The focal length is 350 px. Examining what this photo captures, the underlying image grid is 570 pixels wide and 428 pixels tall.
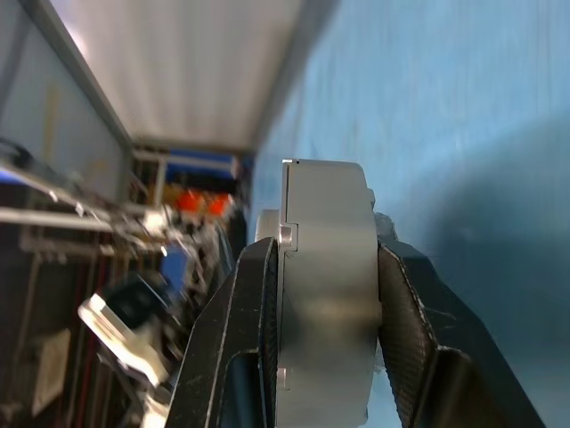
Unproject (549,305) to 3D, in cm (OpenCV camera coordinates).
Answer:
(8.5, 2.8, 11.0)

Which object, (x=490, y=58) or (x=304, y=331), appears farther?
(x=490, y=58)

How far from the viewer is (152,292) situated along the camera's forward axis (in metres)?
0.259

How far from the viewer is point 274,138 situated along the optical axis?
81.3 cm

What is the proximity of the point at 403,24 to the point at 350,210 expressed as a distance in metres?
0.195

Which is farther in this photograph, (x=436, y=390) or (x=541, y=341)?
(x=541, y=341)

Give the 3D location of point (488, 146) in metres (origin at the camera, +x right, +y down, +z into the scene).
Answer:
(0.083, -0.028, 0.140)

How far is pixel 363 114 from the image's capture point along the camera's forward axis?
27.7cm

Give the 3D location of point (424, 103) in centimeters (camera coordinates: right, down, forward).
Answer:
(7.8, -6.2, 19.0)

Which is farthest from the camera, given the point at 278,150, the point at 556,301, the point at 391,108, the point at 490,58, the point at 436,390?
the point at 278,150

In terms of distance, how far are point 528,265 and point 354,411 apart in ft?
0.262

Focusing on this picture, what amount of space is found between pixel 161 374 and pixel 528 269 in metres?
0.212

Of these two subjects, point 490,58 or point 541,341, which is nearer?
point 541,341

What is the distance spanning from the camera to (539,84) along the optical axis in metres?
0.120

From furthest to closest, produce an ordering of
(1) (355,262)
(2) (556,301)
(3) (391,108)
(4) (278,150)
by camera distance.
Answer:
(4) (278,150)
(3) (391,108)
(2) (556,301)
(1) (355,262)

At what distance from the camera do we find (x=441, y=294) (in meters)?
0.067

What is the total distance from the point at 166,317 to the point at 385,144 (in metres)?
0.191

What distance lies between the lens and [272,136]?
0.835m

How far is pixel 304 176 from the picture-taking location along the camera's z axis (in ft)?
0.337

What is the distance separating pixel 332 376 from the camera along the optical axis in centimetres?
8.5

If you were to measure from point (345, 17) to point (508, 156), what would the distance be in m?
0.295

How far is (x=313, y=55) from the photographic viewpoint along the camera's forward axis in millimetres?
504

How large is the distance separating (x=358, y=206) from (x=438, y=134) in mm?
106
